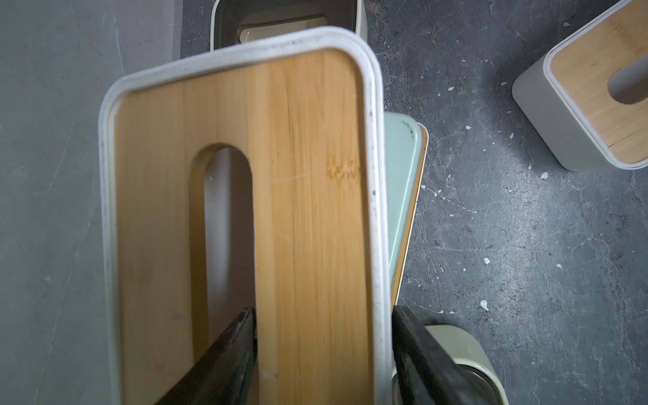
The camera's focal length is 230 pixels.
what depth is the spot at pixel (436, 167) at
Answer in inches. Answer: 11.6
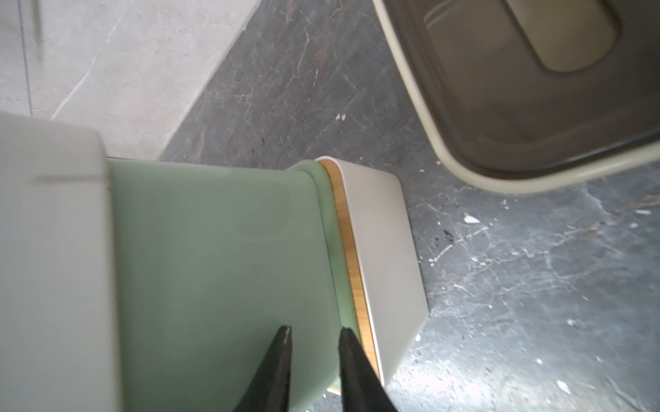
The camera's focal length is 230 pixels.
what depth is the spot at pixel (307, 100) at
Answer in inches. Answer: 10.6
